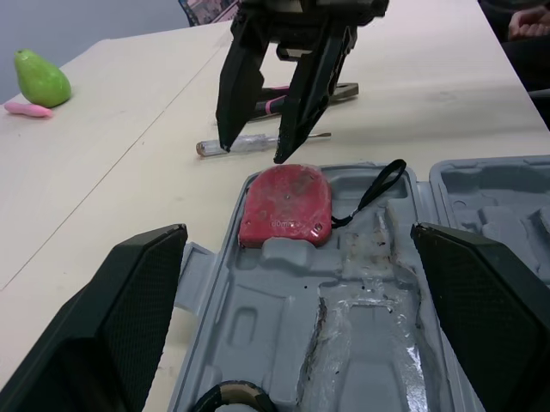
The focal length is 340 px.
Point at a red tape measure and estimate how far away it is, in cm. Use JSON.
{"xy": [287, 204], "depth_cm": 22.3}
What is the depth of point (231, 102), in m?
0.18
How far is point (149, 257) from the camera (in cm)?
7.4
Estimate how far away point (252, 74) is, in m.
0.19
